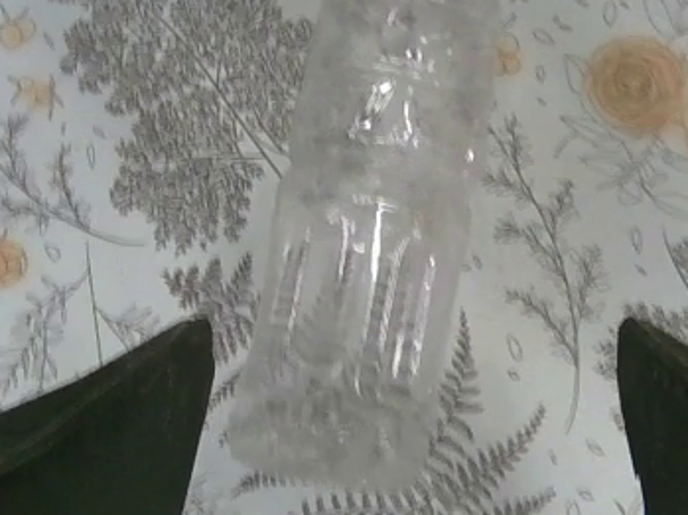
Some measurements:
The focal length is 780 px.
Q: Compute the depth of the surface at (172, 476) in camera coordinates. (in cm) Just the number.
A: 12.9
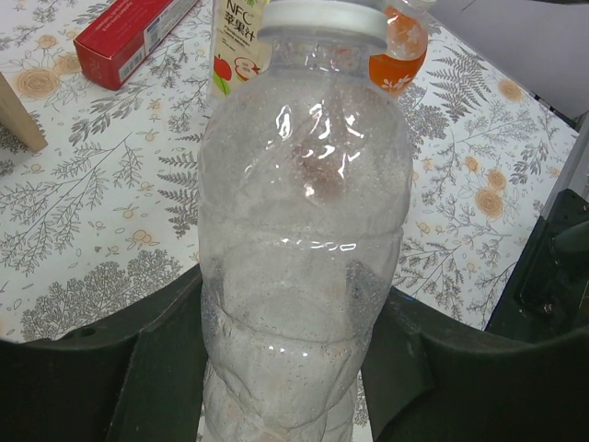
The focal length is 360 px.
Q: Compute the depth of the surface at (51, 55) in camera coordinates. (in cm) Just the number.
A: 38.5
